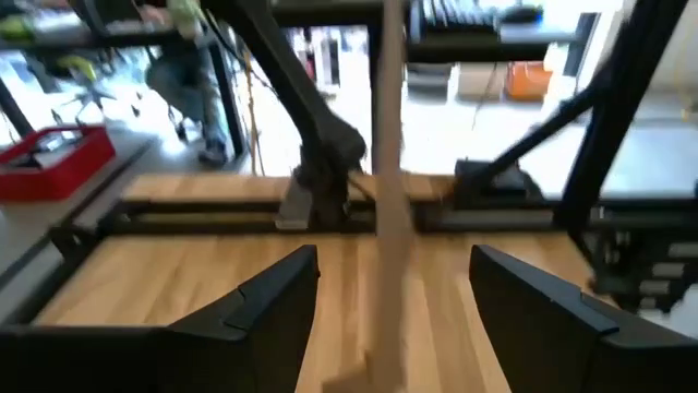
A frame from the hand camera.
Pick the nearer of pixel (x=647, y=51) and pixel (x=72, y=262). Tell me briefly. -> Should be pixel (x=647, y=51).
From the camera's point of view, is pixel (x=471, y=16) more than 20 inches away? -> yes
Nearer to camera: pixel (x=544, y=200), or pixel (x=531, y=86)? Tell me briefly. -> Pixel (x=544, y=200).
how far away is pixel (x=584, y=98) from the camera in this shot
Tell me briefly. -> Estimated at 16.2 inches.
